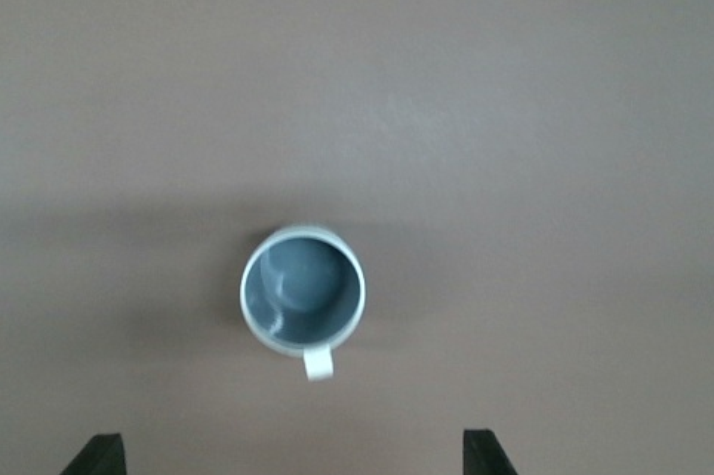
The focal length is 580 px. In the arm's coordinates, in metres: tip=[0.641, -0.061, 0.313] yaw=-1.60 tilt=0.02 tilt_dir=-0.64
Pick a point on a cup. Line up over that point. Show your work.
Cup: pixel (301, 290)
Where the gripper would land: (310, 271)
Gap right in the picture ≈ -0.008 m
Gap up in the picture ≈ -0.016 m
Picture right, in the arm's axes = (cos(yaw), sin(yaw)) = (cos(-1.60), sin(-1.60)) = (-0.029, -1.000)
Picture up, in the arm's axes = (-sin(yaw), cos(yaw)) = (1.000, -0.029)
Move = gap right × picture right + gap up × picture up = -0.008 × (-0.029, -1.000) + (-0.016) × (1.000, -0.029) = (-0.016, 0.008) m
Target = tip + move = (0.641, -0.061) + (-0.016, 0.008) = (0.625, -0.053) m
Distance to move = √((-0.016)² + 0.008²) = 0.018 m
Lined up already (within 0.02 m)? 0.018 < 0.02, so yes
